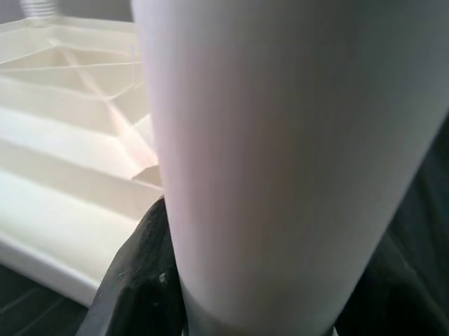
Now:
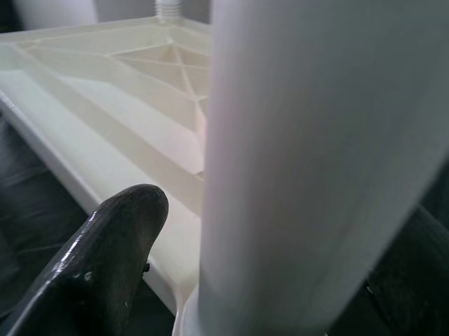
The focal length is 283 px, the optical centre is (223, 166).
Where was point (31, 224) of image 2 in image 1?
out of view
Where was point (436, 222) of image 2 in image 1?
on the gripper
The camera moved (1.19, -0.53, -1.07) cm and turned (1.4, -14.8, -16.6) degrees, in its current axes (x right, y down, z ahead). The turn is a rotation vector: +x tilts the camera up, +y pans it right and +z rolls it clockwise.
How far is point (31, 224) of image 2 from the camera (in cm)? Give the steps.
Same point in image 1: out of view, so can't triangulate
Depth by eye ≈ 17.6 cm
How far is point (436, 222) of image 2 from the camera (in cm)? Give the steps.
Same point in image 1: it moves with the camera, so can't triangulate
Depth by eye ≈ 6.5 cm
